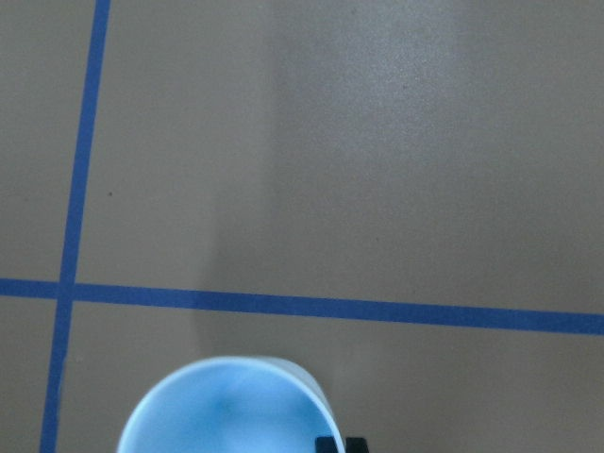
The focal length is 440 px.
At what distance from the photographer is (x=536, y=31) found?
0.756 ft

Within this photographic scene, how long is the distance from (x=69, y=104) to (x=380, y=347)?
0.757 ft

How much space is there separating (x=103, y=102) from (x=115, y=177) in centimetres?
4.8

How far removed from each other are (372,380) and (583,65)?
197 millimetres

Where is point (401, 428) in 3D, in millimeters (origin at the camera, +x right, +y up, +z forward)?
(50, -102, 218)

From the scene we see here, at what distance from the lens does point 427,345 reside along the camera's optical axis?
220 millimetres

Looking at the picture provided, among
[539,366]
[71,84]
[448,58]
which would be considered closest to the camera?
[539,366]

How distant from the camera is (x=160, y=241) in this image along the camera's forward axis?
0.808 feet

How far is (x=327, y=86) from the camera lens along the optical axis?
9.56 inches

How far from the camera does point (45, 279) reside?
25.3 cm

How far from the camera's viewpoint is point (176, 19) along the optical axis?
261 millimetres

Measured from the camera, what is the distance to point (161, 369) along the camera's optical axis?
23.8cm

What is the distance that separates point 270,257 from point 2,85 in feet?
0.669

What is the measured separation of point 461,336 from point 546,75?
14.3 centimetres

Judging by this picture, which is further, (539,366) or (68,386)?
(68,386)

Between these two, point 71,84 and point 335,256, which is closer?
point 335,256

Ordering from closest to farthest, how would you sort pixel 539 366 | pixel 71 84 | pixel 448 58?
1. pixel 539 366
2. pixel 448 58
3. pixel 71 84

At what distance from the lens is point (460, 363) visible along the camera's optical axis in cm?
21.7

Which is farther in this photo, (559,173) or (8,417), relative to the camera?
(8,417)

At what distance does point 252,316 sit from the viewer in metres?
0.234

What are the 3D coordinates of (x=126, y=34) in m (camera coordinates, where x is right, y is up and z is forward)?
(-0.107, 0.116, 0.264)

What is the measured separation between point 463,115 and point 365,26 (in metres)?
0.074

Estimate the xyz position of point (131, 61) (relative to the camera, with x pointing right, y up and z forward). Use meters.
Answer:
(-0.103, 0.098, 0.262)
